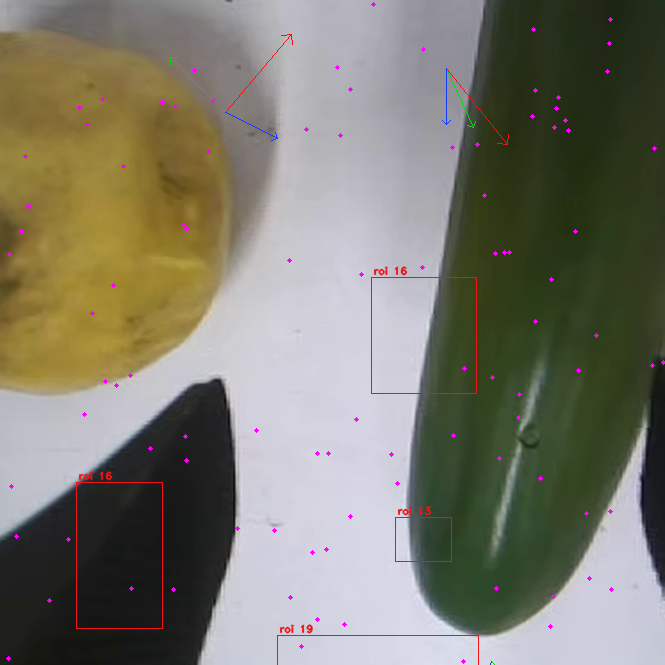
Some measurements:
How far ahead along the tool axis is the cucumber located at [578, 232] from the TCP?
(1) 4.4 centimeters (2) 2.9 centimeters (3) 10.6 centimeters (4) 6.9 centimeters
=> 1
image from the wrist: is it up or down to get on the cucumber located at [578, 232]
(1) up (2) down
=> 1
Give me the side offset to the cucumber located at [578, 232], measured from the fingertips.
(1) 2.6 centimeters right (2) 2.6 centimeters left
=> 1
